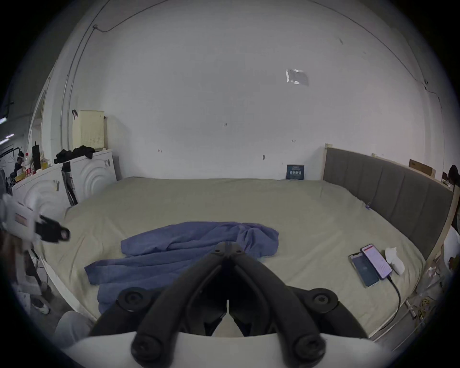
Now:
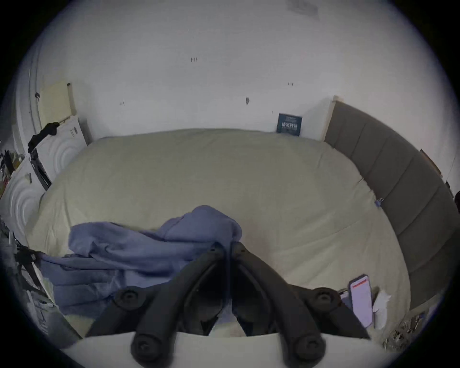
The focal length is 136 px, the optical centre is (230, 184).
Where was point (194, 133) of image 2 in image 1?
[225, 181]
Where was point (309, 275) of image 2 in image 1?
[331, 247]
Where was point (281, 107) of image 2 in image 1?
[288, 159]
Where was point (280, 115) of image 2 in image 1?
[288, 166]
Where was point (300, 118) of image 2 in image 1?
[302, 166]
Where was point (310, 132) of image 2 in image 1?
[311, 175]
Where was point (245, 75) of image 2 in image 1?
[261, 137]
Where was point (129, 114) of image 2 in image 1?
[165, 160]
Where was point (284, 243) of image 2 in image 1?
[309, 234]
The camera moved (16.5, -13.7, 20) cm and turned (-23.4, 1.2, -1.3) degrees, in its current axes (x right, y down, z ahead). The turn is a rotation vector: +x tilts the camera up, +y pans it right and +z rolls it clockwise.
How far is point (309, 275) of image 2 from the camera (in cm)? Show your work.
Same point in image 1: (331, 247)
Lens distortion: too large to triangulate
Depth ≈ 22.7 cm
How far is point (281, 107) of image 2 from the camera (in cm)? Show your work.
Same point in image 1: (288, 159)
Lens distortion: too large to triangulate
Depth ≈ 78.0 cm
